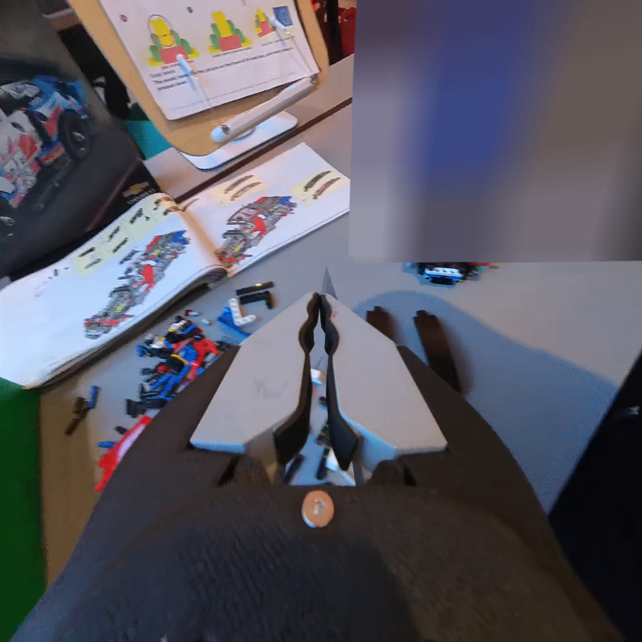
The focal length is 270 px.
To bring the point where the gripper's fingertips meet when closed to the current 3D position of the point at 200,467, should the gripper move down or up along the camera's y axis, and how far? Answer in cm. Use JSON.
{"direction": "down", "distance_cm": 4.8}

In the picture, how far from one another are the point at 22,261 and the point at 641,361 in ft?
2.532

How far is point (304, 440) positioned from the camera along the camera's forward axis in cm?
7.8

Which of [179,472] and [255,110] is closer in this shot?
[179,472]

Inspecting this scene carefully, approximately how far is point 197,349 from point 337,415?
263mm

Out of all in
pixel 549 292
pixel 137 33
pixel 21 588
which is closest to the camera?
pixel 21 588

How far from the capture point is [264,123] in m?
0.545

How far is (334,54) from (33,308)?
2.656 metres

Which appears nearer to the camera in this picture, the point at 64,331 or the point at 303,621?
the point at 303,621

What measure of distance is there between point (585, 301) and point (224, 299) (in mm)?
409

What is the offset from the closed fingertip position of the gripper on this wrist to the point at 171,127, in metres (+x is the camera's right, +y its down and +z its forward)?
(-0.206, -0.252, 0.219)

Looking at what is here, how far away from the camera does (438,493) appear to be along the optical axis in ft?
0.182

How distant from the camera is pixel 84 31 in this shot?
1079mm

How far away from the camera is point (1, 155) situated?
32.6 centimetres

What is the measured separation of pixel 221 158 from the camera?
1.625 ft

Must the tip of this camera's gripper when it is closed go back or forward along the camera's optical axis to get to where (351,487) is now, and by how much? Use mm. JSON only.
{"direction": "back", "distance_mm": 99}

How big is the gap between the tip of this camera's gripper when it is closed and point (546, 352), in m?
0.257

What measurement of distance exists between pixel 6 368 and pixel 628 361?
2.153ft

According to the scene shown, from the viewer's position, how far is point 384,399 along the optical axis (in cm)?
7.6

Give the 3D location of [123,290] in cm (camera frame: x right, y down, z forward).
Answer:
(-24.7, -3.8, 33.6)

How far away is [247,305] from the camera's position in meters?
0.331

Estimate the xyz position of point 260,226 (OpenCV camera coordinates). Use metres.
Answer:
(-0.087, -0.137, 0.390)

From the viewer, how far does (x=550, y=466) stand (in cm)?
22.2

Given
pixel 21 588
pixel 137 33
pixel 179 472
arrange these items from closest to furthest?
pixel 179 472 → pixel 21 588 → pixel 137 33

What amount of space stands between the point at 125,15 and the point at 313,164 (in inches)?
10.92

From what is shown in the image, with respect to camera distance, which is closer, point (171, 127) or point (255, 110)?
point (171, 127)

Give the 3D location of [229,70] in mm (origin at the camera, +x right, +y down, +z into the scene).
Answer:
(-134, -365, 393)
